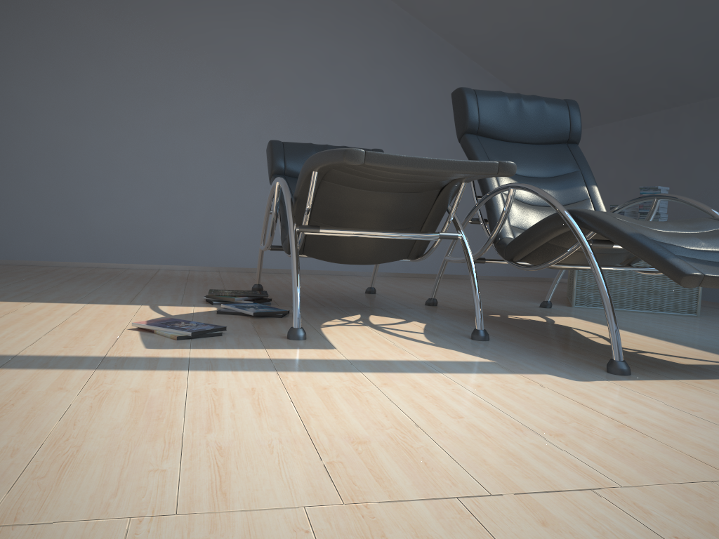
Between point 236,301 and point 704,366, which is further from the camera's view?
point 236,301

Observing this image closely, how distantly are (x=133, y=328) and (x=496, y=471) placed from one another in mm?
1712

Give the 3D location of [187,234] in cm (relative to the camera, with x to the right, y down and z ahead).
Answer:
(-149, -31, 539)

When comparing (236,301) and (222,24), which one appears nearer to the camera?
(236,301)

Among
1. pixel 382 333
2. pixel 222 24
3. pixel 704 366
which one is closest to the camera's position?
pixel 704 366

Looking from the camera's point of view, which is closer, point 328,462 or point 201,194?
point 328,462

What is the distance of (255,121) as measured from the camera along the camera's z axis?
215 inches

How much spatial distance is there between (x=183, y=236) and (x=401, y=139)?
2171mm

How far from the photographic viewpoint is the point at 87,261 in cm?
521

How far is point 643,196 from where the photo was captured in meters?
3.04

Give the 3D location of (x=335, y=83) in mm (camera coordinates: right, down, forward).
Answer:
(-212, -1679, 5609)

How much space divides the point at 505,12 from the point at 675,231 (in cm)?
317

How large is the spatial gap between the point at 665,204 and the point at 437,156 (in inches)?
92.4

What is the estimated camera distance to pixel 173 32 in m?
5.24

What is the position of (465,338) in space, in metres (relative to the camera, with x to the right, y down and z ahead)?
(0.44, 0.29, 2.57)

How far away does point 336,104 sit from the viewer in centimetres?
563

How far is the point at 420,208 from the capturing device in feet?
9.31

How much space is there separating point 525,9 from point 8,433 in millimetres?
4609

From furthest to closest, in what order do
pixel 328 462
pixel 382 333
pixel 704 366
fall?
pixel 382 333 > pixel 704 366 > pixel 328 462

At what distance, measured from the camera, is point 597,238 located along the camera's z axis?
2548 millimetres

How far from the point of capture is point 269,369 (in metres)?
1.85

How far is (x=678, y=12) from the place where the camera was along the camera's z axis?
388cm

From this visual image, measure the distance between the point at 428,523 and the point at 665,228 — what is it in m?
1.84
